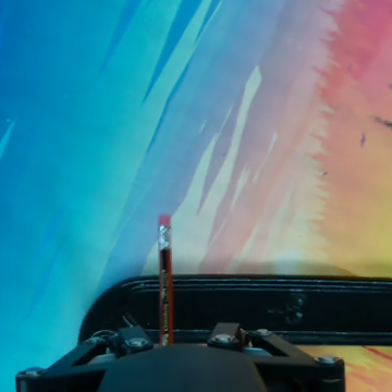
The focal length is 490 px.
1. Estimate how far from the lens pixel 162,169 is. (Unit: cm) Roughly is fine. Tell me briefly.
Somewhere near 34 cm.
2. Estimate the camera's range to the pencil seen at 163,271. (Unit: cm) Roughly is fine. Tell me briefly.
Approximately 34 cm.
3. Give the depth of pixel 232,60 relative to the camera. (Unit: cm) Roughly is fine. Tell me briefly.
About 33 cm from the camera.
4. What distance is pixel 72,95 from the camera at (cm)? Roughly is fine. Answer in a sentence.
It's roughly 33 cm from the lens.
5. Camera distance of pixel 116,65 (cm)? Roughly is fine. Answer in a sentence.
I'd say 33 cm.
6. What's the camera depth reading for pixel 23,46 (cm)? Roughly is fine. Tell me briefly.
Somewhere near 33 cm.
